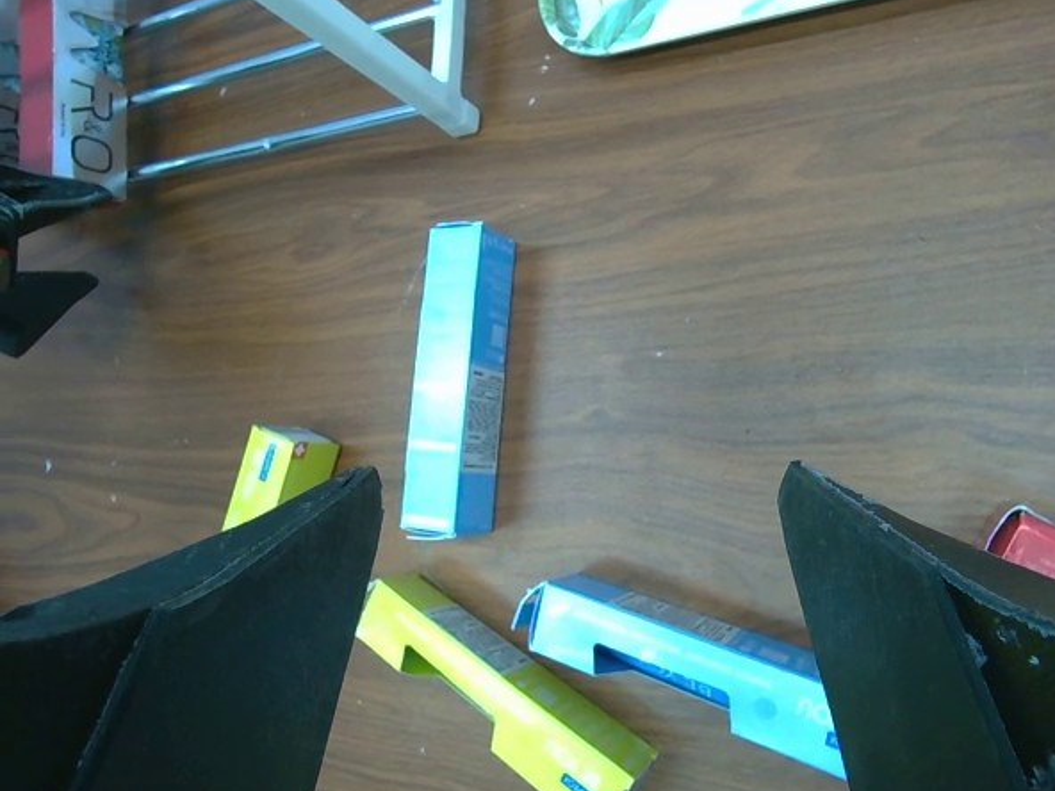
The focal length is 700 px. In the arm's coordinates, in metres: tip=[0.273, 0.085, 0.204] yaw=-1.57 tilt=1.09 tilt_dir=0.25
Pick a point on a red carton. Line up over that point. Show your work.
Red carton: at (1027, 540)
Going straight down, the gripper lands at: (759, 496)
Error right in the picture ≈ 0.099 m
Error up in the picture ≈ -0.016 m
Picture right, in the arm's axes = (cos(yaw), sin(yaw)) = (cos(-1.57), sin(-1.57)) = (0.001, -1.000)
Picture up, in the arm's axes = (-sin(yaw), cos(yaw)) = (1.000, 0.001)
Move = error right × picture right + error up × picture up = 0.099 × (0.001, -1.000) + (-0.016) × (1.000, 0.001) = (-0.016, -0.099) m
New position = tip + move = (0.273, 0.085) + (-0.016, -0.099) = (0.257, -0.014) m
Distance to move = √((-0.016)² + (-0.099)²) = 0.100 m
Lined up before the move (within 0.02 m)? 0.100 ≥ 0.02, so no
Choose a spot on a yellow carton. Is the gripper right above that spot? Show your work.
Yellow carton: at (556, 740)
Going straight down, the gripper lands at: (759, 496)
Error right in the picture ≈ -0.085 m
Error up in the picture ≈ -0.108 m
Picture right, in the arm's axes = (cos(yaw), sin(yaw)) = (cos(-1.57), sin(-1.57)) = (0.001, -1.000)
Picture up, in the arm's axes = (-sin(yaw), cos(yaw)) = (1.000, 0.001)
Move = error right × picture right + error up × picture up = -0.085 × (0.001, -1.000) + (-0.108) × (1.000, 0.001) = (-0.108, 0.085) m
New position = tip + move = (0.273, 0.085) + (-0.108, 0.085) = (0.165, 0.170) m
Distance to move = √((-0.108)² + 0.085²) = 0.137 m
Lined up (within 0.02 m)? 0.137 ≥ 0.02, so no
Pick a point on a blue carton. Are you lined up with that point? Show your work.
Blue carton: at (469, 268)
Going straight down, the gripper lands at: (759, 496)
Error right in the picture ≈ -0.132 m
Error up in the picture ≈ 0.113 m
Picture right, in the arm's axes = (cos(yaw), sin(yaw)) = (cos(-1.57), sin(-1.57)) = (0.001, -1.000)
Picture up, in the arm's axes = (-sin(yaw), cos(yaw)) = (1.000, 0.001)
Move = error right × picture right + error up × picture up = -0.132 × (0.001, -1.000) + 0.113 × (1.000, 0.001) = (0.113, 0.132) m
New position = tip + move = (0.273, 0.085) + (0.113, 0.132) = (0.386, 0.217) m
Distance to move = √(0.113² + 0.132²) = 0.174 m
Lined up (within 0.02 m)? 0.174 ≥ 0.02, so no
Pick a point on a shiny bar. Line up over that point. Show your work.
Shiny bar: at (375, 118)
Going straight down, the gripper lands at: (759, 496)
Error right in the picture ≈ -0.208 m
Error up in the picture ≈ 0.218 m
Picture right, in the arm's axes = (cos(yaw), sin(yaw)) = (cos(-1.57), sin(-1.57)) = (0.001, -1.000)
Picture up, in the arm's axes = (-sin(yaw), cos(yaw)) = (1.000, 0.001)
Move = error right × picture right + error up × picture up = -0.208 × (0.001, -1.000) + 0.218 × (1.000, 0.001) = (0.218, 0.208) m
New position = tip + move = (0.273, 0.085) + (0.218, 0.208) = (0.491, 0.293) m
Distance to move = √(0.218² + 0.208²) = 0.301 m
Lined up before the move (within 0.02 m)? 0.301 ≥ 0.02, so no
